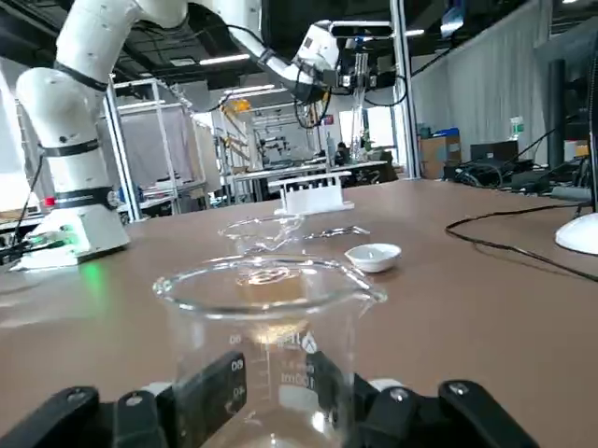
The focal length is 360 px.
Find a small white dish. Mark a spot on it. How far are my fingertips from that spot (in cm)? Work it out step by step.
Where the fingertips would meet: at (280, 352), depth ≈ 15.6 cm
Small white dish: at (375, 259), depth ≈ 45.4 cm
Ahead = object depth - fingertip depth = 45.4 - 15.6 = 29.8 cm
Right of the fingertips ≈ 10.2 cm
Down from the fingertips ≈ -1.3 cm
Straight-line distance = sqrt(ahead^2 + right^2 + down^2) = sqrt(29.8^2 + 10.2^2 + (-1.3)^2) = 31.5 cm
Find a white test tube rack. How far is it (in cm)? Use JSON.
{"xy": [308, 195], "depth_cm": 98.3}
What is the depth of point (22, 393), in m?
0.289
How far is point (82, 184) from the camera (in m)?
0.774
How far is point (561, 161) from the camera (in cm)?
103.9
